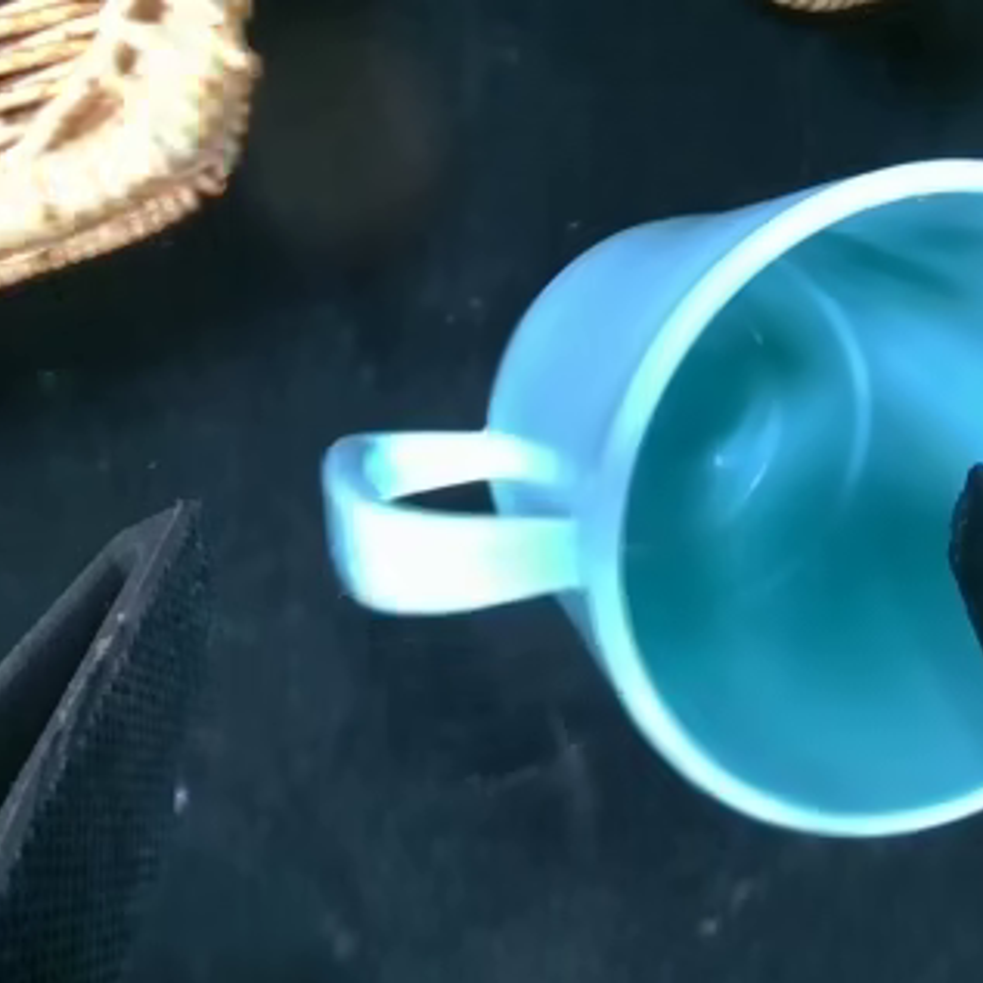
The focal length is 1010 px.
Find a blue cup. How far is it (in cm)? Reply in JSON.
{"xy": [894, 497], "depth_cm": 16.0}
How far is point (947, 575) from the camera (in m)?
0.145
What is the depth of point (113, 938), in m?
0.091
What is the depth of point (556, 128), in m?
0.183
